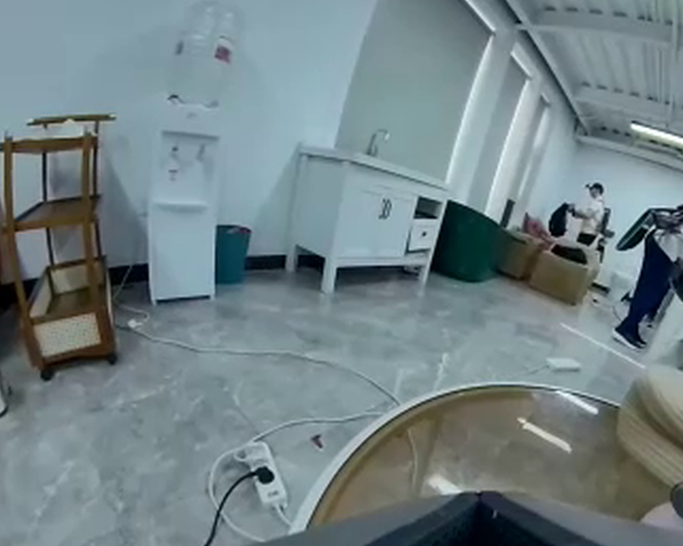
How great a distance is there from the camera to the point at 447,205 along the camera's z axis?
99.72 inches

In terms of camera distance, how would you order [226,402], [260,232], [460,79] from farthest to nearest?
[460,79] → [260,232] → [226,402]

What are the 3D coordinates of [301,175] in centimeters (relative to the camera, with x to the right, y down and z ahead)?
(-25.8, -59.1, 207.3)

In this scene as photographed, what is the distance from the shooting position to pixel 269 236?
2.146m

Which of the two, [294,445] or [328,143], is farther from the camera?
[328,143]

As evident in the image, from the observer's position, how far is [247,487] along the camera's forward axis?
652mm

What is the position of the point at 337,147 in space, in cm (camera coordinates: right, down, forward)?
(-5.9, -86.2, 229.9)

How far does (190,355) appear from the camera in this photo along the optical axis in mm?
1159

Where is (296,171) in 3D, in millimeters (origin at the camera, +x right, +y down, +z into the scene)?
(-289, -625, 2100)

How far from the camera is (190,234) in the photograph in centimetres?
151.3

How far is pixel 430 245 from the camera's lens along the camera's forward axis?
2.371m

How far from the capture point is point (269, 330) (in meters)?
1.410

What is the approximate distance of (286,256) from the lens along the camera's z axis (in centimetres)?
224.8

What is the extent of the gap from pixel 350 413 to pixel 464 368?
23.49 inches

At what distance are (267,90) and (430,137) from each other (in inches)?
61.42

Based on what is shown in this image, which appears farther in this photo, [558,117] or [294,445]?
[558,117]

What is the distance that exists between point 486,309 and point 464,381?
1.082 m

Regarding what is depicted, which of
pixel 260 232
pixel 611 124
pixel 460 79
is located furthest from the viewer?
pixel 611 124

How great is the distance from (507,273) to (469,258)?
1.029 metres

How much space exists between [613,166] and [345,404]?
17.885 ft

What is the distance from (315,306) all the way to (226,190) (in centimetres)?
83.4

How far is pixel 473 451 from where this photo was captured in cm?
35.0

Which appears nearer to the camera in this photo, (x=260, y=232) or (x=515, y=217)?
(x=260, y=232)
